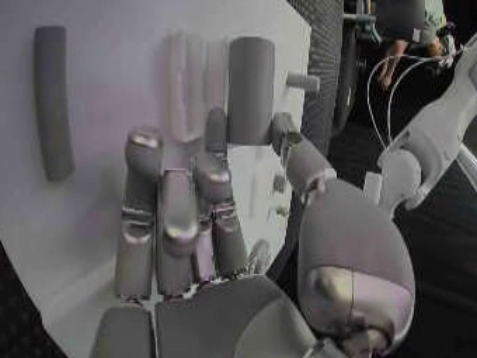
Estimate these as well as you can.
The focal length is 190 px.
How wide does the block at (x=250, y=89) measure?
About 3.1 centimetres
